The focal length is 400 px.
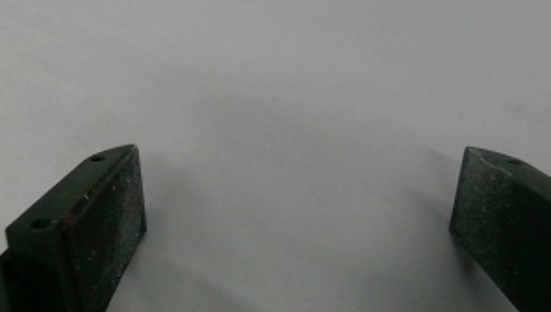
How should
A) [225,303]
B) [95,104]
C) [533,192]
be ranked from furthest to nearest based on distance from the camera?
[95,104] → [225,303] → [533,192]

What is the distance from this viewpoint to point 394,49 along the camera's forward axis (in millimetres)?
133

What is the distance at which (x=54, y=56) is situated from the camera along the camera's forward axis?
0.406 feet

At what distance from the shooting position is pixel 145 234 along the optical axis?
0.102m

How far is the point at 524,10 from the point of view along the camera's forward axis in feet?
0.470

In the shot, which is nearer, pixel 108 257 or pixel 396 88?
pixel 108 257

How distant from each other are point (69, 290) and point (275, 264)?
5.1 centimetres

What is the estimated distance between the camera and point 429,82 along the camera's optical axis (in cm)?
12.8

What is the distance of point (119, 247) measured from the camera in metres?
0.078

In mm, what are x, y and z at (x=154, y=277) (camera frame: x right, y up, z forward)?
(-30, -30, 98)

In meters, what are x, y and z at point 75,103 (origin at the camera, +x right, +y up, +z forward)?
(-0.059, 0.016, 0.117)

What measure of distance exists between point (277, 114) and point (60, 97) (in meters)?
0.065

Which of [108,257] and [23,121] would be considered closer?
[108,257]

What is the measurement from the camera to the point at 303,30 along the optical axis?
0.134m

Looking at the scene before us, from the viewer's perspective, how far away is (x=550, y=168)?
0.118 meters

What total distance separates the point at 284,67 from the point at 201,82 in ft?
0.087

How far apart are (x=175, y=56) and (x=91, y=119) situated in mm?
32

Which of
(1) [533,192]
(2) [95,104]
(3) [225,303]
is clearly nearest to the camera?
(1) [533,192]

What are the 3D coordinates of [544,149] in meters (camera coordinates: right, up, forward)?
(0.079, 0.002, 0.120)

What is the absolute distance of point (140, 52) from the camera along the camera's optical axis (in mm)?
126

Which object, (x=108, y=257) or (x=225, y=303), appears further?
(x=225, y=303)

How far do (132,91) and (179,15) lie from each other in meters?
0.033
